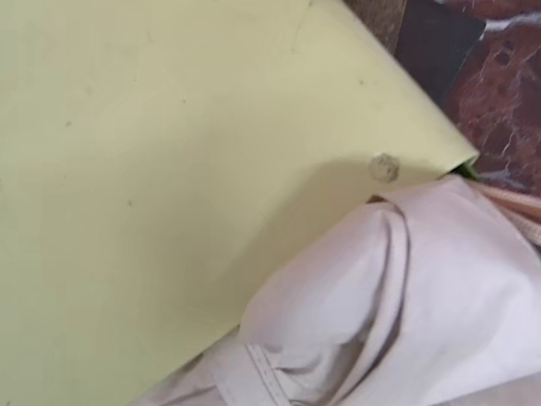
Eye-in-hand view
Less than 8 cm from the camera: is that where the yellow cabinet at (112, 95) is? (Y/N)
N.
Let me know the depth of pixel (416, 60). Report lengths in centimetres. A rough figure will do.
41
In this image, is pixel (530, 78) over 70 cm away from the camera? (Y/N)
N.
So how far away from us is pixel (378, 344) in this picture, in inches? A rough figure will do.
6
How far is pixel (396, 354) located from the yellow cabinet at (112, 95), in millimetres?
122
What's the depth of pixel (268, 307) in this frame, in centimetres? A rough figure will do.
15
